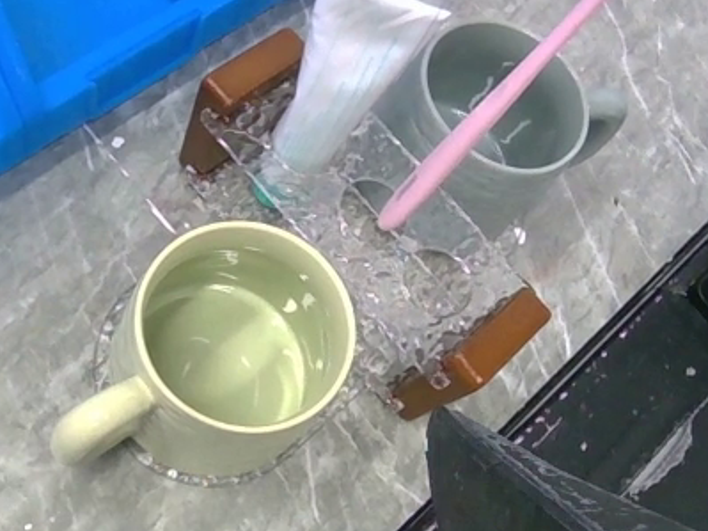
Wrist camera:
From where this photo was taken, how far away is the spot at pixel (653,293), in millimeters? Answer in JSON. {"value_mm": 508}
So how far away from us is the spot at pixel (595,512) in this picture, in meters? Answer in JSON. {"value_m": 0.10}
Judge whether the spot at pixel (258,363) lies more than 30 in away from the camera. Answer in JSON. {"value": false}
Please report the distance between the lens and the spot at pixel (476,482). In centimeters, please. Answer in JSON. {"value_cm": 12}
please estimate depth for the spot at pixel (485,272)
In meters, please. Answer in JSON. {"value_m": 0.38}
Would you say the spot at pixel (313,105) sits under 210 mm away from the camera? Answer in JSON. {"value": false}
